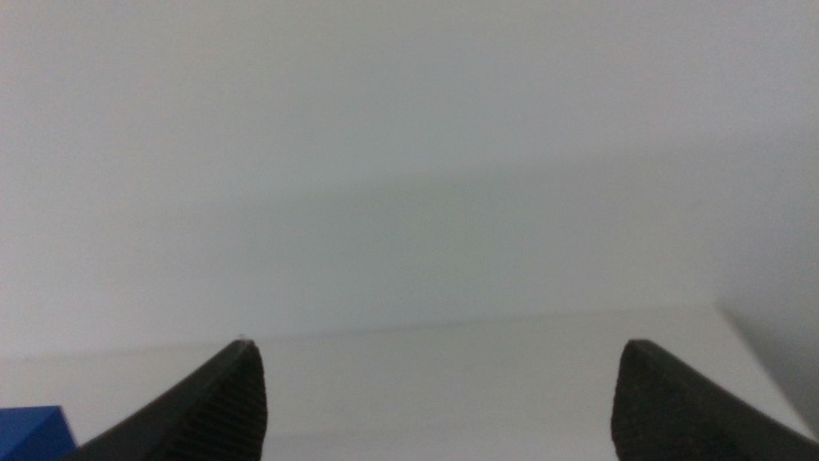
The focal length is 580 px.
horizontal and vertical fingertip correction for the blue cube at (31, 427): 22.8 centimeters left, 15.4 centimeters down
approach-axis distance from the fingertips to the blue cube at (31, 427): 17.6 centimeters
